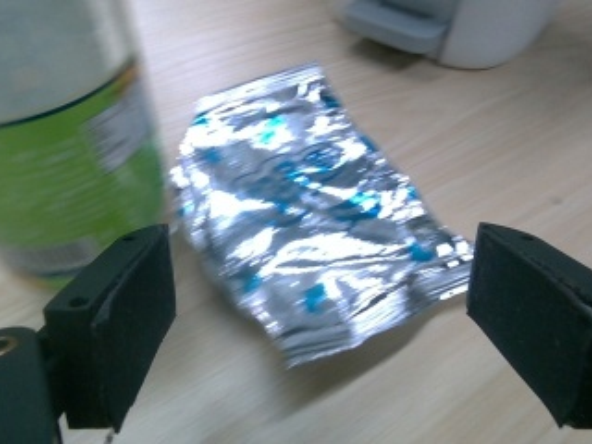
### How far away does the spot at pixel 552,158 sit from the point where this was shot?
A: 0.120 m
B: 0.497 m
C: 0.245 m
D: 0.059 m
C: 0.245 m

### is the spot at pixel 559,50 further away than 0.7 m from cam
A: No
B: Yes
A: No

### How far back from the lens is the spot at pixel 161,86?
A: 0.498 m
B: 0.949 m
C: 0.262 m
C: 0.262 m

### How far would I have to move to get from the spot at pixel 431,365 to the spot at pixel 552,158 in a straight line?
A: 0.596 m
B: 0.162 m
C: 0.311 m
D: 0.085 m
B: 0.162 m

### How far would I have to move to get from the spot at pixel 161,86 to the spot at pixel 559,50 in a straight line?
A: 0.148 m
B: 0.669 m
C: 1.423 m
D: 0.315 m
D: 0.315 m

